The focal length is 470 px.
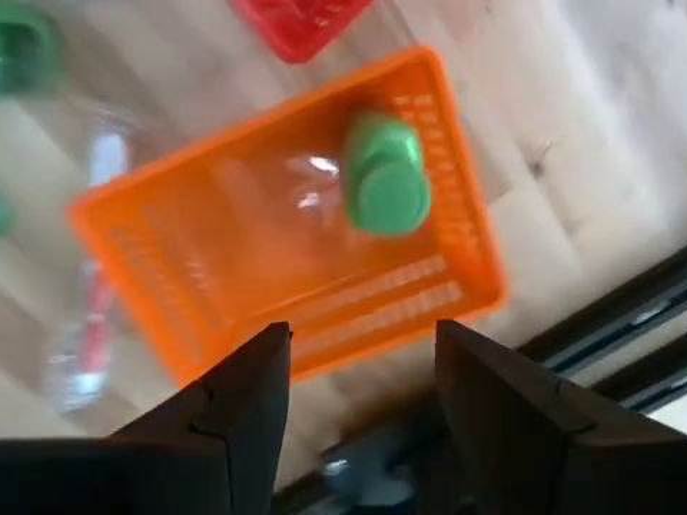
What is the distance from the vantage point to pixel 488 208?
0.803 feet

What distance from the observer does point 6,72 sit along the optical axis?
17.4cm

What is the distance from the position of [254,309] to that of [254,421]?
0.618ft

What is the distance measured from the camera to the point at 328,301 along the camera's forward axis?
249 millimetres

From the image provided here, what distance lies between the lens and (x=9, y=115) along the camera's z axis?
0.208 meters

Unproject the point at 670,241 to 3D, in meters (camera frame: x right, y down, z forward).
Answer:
(0.179, -0.009, 0.259)

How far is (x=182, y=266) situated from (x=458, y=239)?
138 mm

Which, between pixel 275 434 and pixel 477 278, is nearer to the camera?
pixel 275 434

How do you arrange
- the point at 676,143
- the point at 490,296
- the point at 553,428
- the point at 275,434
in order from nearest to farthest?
the point at 553,428 → the point at 275,434 → the point at 490,296 → the point at 676,143

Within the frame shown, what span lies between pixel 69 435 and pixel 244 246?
175mm

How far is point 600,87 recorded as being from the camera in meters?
0.223

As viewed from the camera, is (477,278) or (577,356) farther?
(577,356)

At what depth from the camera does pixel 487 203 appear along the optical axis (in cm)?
24.4

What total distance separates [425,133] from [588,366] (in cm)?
17.6

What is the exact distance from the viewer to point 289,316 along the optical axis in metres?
0.250

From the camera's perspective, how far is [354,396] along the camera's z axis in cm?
28.6

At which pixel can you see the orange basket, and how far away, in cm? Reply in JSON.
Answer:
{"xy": [362, 305], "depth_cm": 24.0}

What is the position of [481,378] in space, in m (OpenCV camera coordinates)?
(0.024, 0.021, 0.082)
